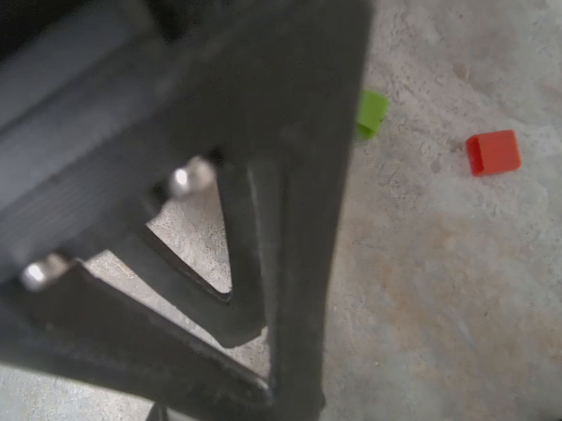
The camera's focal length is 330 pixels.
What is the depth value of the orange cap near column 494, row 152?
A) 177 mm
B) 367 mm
A)
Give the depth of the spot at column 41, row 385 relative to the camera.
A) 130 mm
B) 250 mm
A)
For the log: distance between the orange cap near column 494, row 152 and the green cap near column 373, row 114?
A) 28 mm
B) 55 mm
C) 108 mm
B)
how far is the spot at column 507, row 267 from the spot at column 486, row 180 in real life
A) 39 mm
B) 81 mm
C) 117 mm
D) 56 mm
A)
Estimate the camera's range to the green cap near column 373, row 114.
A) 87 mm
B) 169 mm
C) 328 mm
B)
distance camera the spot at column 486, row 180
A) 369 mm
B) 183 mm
B)
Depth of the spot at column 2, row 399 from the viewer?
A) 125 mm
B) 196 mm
A)
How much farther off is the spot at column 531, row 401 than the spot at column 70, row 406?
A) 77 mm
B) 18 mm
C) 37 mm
C)
